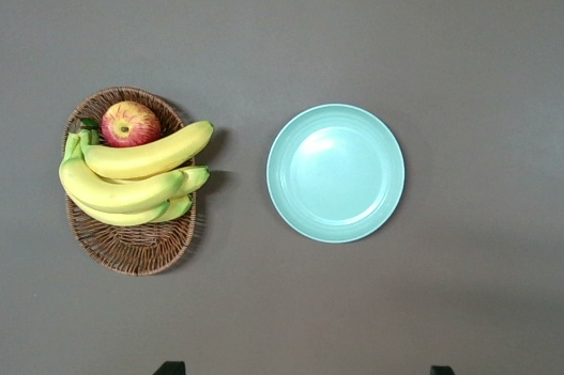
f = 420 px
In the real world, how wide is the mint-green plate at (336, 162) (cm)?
Approximately 20 cm.
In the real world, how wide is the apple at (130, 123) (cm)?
Approximately 8 cm.
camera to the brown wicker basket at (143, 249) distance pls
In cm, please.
It's about 66 cm away.
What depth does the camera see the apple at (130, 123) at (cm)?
Estimated at 56 cm.
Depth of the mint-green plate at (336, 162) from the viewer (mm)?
The camera is 614 mm from the mint-green plate at (336, 162).
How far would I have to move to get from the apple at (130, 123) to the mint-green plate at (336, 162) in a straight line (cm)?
Around 29 cm, point to point.
